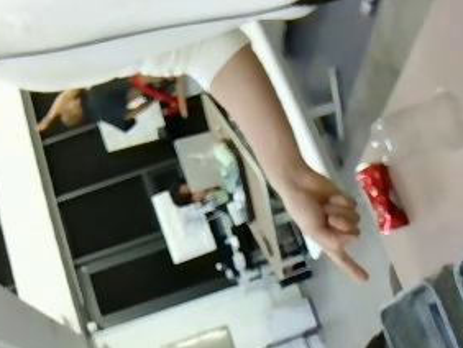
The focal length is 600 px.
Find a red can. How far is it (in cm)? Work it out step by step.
Position in the image: (371, 176)
Edges: (368, 165), (395, 228)
Size in pixels = √((395 − 368)² + (228 − 165)²) = 69 px
Real size ≈ 11.7 cm
Distance from the camera = focal length × real size ÷ size in pixels = 600 × 11.7 ÷ 69 = 101.7 cm
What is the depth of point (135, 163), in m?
5.602
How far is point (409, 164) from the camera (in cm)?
92.0
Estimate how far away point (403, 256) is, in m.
1.076
